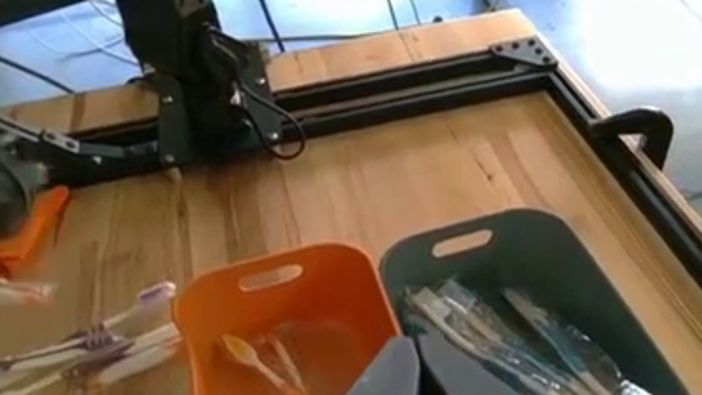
### Can you tell how far point 378,120 is from the camera? In inches, please. Format: JSON
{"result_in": 26.9}

### camera to point 646,86 longer than camera to point 296,363? Format: JSON
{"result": true}

### Between point 439,61 and point 2,259, which is nearer the lens? Format: JSON
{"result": "point 2,259"}

